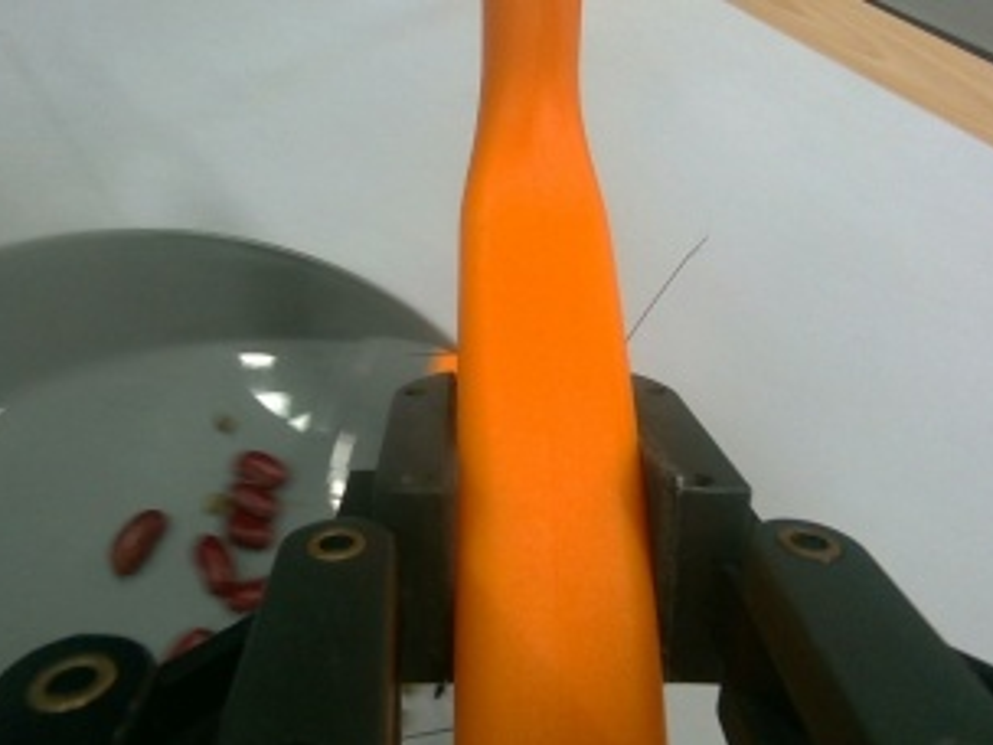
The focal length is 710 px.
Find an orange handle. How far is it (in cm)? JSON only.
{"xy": [560, 697], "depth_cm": 7.2}
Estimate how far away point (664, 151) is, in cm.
27.6
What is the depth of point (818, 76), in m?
0.309
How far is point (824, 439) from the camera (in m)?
0.205
